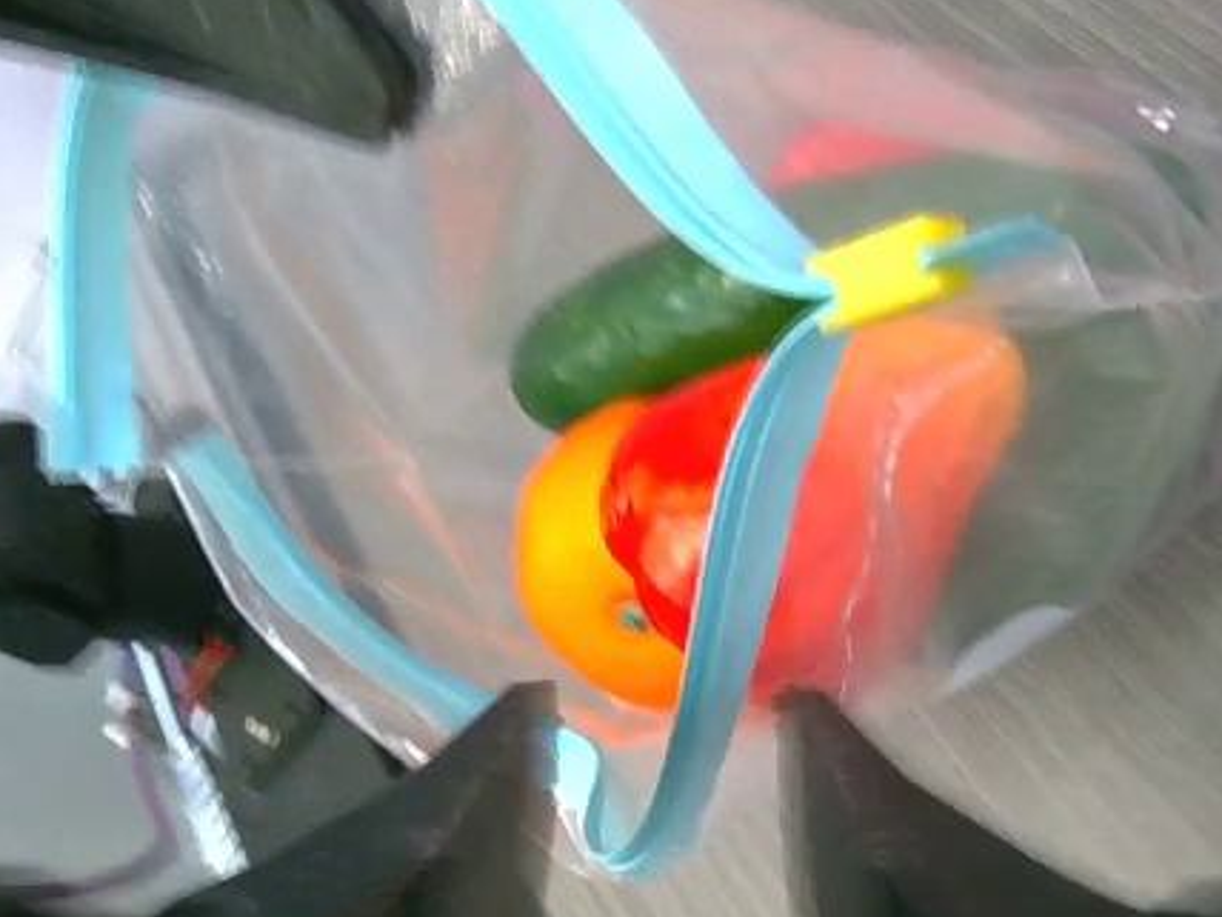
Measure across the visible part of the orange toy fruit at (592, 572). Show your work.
Real span ≈ 6.1 cm
Endpoints: (572, 428), (609, 691)
Span in pixels = √((609 - 572)² + (691 - 428)²) = 266 px
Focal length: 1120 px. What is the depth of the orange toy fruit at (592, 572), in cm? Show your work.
Distance = focal length × real span / span in pixels = 1120 × 6.1 / 266 = 25.7 cm
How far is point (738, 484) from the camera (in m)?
0.14
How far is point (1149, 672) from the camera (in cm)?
29.2
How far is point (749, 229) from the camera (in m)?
0.13
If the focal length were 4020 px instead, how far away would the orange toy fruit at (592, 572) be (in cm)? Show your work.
Distance = focal length × real span / span in pixels = 4020 × 6.1 / 266 = 92.2 cm
